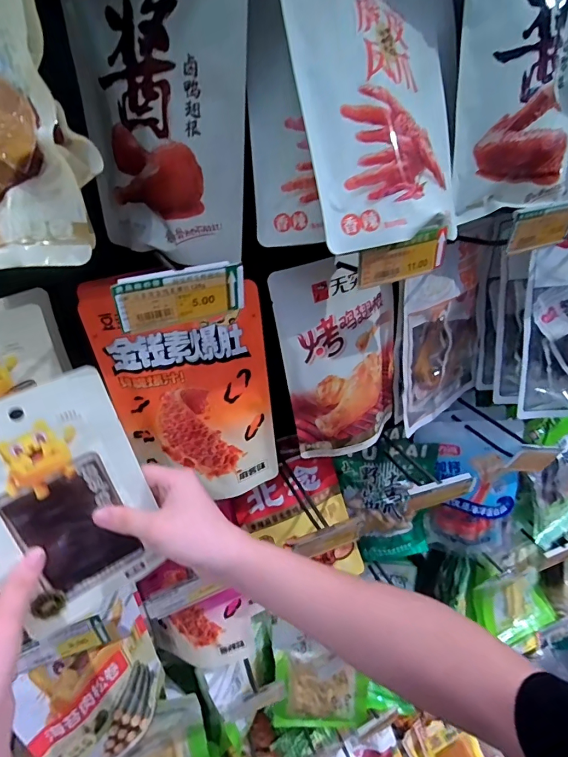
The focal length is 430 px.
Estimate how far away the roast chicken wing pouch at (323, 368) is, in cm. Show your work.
Opposite edges: (325, 259), (362, 450)
Real size: about 23.4 cm
Size in the image = sqrt((362 - 325)^2 + (450 - 259)^2) = 195 px
Distance = focal length * real size / size in the image = 430 * 23.4 / 195 = 51.6 cm
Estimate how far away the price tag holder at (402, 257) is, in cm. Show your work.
Opposite edges: (358, 270), (446, 244)
Real size: about 7.9 cm
Size in the image = sqrt((446 - 358)^2 + (270 - 244)^2) = 92 px
Distance = focal length * real size / size in the image = 430 * 7.9 / 92 = 36.9 cm
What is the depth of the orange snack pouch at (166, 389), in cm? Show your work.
Opposite edges: (245, 279), (244, 493)
Real size: about 22.7 cm
Size in the image = sqrt((245 - 244)^2 + (493 - 279)^2) = 214 px
Distance = focal length * real size / size in the image = 430 * 22.7 / 214 = 45.6 cm
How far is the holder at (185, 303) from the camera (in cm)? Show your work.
Opposite edges: (115, 309), (244, 288)
Real size: about 9.6 cm
Size in the image = sqrt((244 - 115)^2 + (309 - 288)^2) = 131 px
Distance = focal length * real size / size in the image = 430 * 9.6 / 131 = 31.5 cm
